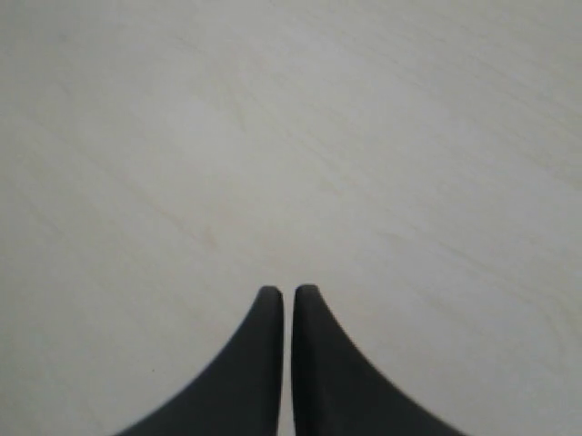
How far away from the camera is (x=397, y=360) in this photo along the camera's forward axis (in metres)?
0.181

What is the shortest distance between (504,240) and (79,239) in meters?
0.210

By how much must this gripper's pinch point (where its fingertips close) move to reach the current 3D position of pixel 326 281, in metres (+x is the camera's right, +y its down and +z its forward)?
(0.017, 0.004, 0.073)

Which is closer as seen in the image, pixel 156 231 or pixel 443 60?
pixel 443 60

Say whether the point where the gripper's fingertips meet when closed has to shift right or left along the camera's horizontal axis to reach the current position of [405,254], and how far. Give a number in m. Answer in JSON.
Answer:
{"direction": "right", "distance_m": 0.047}

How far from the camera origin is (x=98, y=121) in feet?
0.807

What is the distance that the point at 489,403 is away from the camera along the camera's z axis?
6.61 inches

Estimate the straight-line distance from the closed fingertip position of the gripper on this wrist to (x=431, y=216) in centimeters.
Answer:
8.5

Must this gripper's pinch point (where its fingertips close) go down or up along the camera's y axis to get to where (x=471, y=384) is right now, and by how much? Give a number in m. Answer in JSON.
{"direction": "down", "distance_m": 0.038}

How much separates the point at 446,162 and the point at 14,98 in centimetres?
25.0

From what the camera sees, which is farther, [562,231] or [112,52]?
[112,52]

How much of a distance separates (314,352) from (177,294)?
0.152m

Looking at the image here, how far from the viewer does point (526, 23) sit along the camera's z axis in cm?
16.9

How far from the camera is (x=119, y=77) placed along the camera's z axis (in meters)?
0.242

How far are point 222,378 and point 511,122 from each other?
0.146m

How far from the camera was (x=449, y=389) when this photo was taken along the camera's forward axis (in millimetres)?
173

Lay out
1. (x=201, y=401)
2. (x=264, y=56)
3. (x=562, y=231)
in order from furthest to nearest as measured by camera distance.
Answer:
(x=264, y=56) → (x=562, y=231) → (x=201, y=401)

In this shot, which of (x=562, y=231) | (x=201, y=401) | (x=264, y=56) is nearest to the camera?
(x=201, y=401)

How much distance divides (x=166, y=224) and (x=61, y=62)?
0.389ft

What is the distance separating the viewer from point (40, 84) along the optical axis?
0.264m

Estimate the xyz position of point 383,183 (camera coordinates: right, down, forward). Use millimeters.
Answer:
(39, -6, 186)

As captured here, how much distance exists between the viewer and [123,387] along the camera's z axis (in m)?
0.231

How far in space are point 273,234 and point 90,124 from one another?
12.5 cm

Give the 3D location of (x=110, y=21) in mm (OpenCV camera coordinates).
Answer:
(-97, -97, 246)

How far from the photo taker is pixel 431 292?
177 millimetres

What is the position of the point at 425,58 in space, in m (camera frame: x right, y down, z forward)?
(0.055, -0.057, 0.182)

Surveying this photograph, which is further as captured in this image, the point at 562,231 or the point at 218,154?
the point at 218,154
